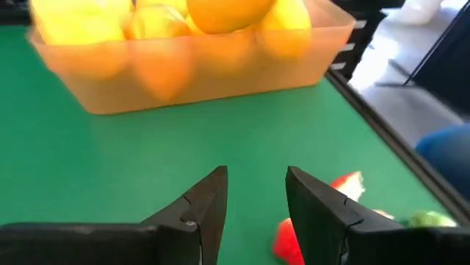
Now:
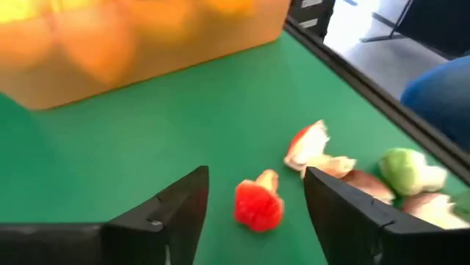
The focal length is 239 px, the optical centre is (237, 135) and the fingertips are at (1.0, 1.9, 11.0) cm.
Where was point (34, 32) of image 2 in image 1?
[117, 51]
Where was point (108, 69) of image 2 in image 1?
[166, 88]
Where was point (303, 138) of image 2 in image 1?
[343, 185]
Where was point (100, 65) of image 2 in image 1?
[161, 84]
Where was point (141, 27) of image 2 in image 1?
[203, 57]
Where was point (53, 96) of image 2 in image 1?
[112, 104]
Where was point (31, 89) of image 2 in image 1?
[97, 96]
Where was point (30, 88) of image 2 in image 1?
[96, 95]
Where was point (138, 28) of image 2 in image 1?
[201, 58]
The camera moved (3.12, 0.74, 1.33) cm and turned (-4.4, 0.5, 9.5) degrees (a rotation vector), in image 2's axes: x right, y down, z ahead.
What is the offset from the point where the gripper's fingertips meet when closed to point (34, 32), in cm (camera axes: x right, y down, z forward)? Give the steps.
Match in image 1: (117, 51)
Lens distortion: small
Without the rotation = (117, 51) rotated by (4.4, -0.5, -9.5) degrees = (97, 52)
Disparity in x = 97 - 34 = 63 px
Pixels from centre = 97 - 237 = -140 px
Depth = (focal length · move right - pixels from centre · move ahead) / disparity = (239 · 3.12 - (-140) · 1.33) / 63 = (745.68 - (-186.2)) / 63 = 931.88 / 63 = 14.8 cm
Right of the camera ≈ -12.7 cm
Down from the camera ≈ -6.5 cm
From the fingertips = (right, down, depth) - fingertips = (-12.7, -6.5, 14.8) - (1.0, 1.9, 11.0) = (-13.7, -8.4, 3.8) cm
Between the fingers? no
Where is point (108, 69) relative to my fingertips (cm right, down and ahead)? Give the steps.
Match in image 1: (166, 88)
Lens distortion: small
Without the rotation = (166, 88) rotated by (4.4, -0.5, -9.5) degrees = (154, 81)
Disparity in x = 154 - 108 = 46 px
Pixels from centre = 154 - 237 = -83 px
Depth = (focal length · move right - pixels from centre · move ahead) / disparity = (239 · 3.12 - (-83) · 1.33) / 46 = (745.68 - (-110.39)) / 46 = 856.07 / 46 = 18.6 cm
Right of the camera ≈ -10.2 cm
Down from the camera ≈ -5.2 cm
From the fingertips = (right, down, depth) - fingertips = (-10.2, -5.2, 18.6) - (1.0, 1.9, 11.0) = (-11.2, -7.1, 7.6) cm
Between the fingers? no
